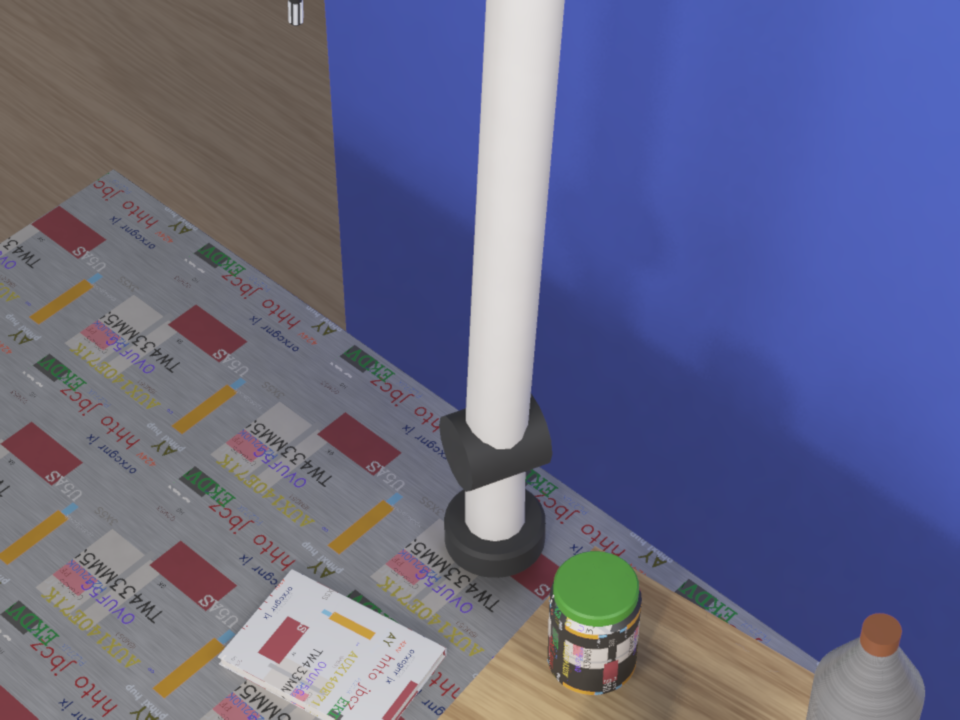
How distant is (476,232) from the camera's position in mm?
1814

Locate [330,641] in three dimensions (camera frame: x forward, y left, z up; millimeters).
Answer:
(2066, 138, -261)

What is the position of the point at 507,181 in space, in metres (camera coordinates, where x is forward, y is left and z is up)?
(1.738, -0.021, 0.139)

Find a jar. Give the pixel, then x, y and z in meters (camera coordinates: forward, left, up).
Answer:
[594, 623], at (1.956, -0.100, -0.231)

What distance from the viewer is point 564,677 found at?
2029 millimetres

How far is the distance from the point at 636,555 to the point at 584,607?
0.662ft

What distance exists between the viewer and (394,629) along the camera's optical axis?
81.71 inches

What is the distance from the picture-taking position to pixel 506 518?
209.6 cm

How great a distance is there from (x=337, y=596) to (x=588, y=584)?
26.4cm

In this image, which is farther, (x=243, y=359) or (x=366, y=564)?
(x=243, y=359)

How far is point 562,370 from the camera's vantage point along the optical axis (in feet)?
9.08

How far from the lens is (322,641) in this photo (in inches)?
81.35

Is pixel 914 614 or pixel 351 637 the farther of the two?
pixel 914 614

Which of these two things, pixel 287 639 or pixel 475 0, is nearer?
pixel 287 639

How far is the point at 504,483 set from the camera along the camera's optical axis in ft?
6.75

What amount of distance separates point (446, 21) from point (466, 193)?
249 millimetres

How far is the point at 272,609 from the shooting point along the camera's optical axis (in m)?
2.09

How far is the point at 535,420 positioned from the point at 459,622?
0.707 ft
